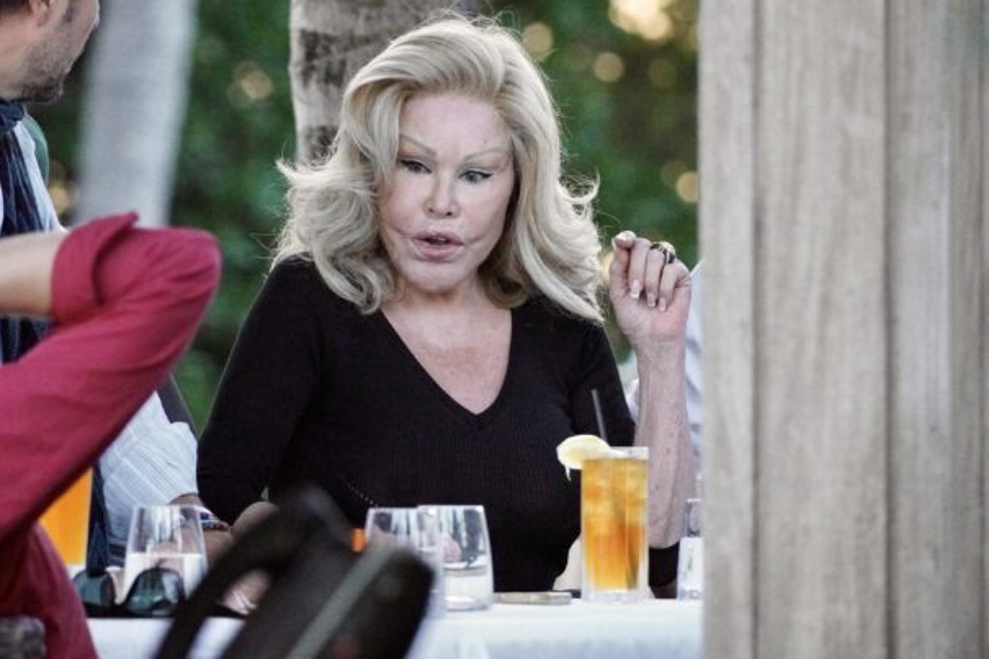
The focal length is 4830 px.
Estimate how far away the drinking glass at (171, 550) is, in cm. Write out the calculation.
Edges: (186, 505), (186, 594)
Physical span ≈ 12.4 cm
Span in the image = 594 - 505 = 89 px
Depth = focal length × physical span / span in the image = 4830 × 12.4 / 89 = 672.9 cm
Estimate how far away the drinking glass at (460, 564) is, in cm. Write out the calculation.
Edges: (450, 505), (472, 610)
Physical span ≈ 14.6 cm
Span in the image = √((472 - 450)² + (610 - 505)²) = 107 px
Depth = focal length × physical span / span in the image = 4830 × 14.6 / 107 = 659.0 cm
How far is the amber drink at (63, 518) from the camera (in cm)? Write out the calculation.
Edges: (86, 472), (78, 566)
Physical span ≈ 14.0 cm
Span in the image = √((86 - 78)² + (566 - 472)²) = 94 px
Depth = focal length × physical span / span in the image = 4830 × 14.0 / 94 = 719.4 cm
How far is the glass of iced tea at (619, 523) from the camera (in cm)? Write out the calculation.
Edges: (614, 448), (615, 600)
Physical span ≈ 22.4 cm
Span in the image = √((615 - 614)² + (600 - 448)²) = 152 px
Depth = focal length × physical span / span in the image = 4830 × 22.4 / 152 = 711.8 cm
